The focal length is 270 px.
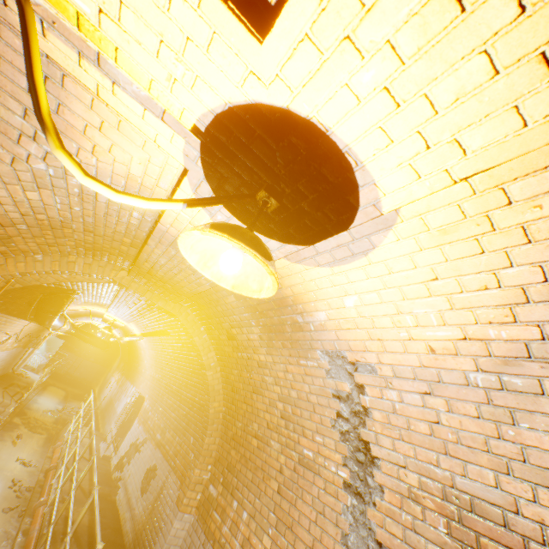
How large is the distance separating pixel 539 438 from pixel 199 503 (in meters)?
4.42

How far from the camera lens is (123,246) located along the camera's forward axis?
3.30 metres

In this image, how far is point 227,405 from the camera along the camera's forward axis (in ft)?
14.4

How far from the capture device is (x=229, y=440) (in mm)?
4137

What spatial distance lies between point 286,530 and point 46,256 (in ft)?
14.1

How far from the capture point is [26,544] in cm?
481

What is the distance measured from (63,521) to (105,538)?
81 cm

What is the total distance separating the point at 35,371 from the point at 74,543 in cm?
1540

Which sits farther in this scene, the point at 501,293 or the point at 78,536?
the point at 78,536

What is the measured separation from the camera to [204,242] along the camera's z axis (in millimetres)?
1310

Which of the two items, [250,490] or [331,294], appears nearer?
[331,294]

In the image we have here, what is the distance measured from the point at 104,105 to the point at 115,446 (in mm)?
10822

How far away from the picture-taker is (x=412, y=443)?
1.89m

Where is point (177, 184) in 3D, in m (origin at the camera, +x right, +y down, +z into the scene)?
(-0.67, -0.62, 1.89)

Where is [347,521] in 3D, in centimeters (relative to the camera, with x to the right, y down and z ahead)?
(60, 202, 225)

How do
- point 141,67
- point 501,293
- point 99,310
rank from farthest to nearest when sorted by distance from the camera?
point 99,310 → point 501,293 → point 141,67

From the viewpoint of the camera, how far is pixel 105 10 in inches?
39.4

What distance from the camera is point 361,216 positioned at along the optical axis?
1.33 m

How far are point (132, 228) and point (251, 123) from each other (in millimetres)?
2094

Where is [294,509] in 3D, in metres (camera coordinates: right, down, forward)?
(0.20, 2.34, 2.72)

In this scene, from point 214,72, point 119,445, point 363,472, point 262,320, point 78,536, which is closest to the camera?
point 214,72

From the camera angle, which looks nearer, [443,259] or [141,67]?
[141,67]

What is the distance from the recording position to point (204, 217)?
1.90m
